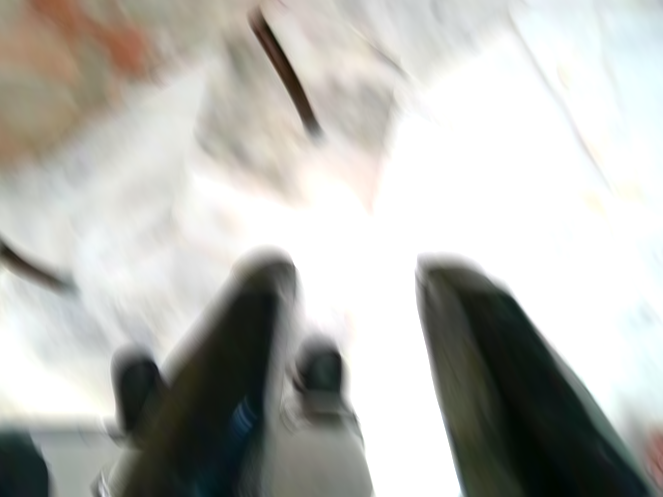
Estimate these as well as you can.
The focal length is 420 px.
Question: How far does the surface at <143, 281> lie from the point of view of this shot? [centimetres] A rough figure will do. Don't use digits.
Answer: Sixty-six centimetres.

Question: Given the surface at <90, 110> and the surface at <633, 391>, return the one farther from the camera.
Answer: The surface at <633, 391>.

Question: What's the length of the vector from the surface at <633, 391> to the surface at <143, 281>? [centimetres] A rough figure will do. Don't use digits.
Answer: Seventy-nine centimetres.

